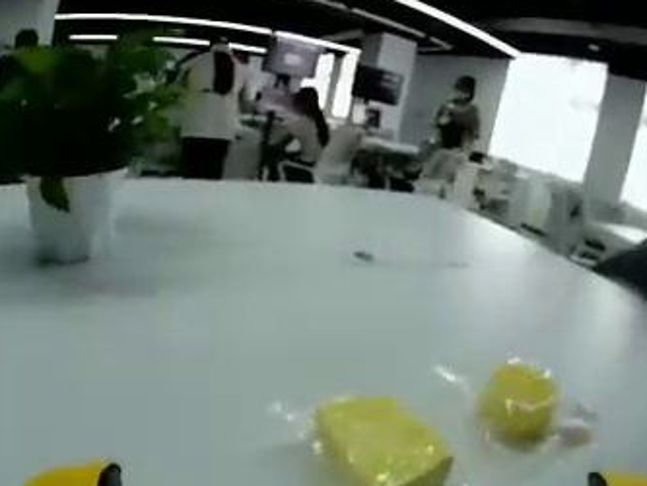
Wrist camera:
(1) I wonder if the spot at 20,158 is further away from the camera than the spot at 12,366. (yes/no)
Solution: yes
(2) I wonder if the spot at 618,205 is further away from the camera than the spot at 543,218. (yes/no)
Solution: no
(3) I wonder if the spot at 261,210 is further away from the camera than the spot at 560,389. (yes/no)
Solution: yes
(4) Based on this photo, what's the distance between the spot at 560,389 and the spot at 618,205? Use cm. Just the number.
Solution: 457.4
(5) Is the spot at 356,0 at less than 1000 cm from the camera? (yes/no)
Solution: yes
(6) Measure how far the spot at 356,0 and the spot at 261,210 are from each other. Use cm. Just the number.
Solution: 524.4
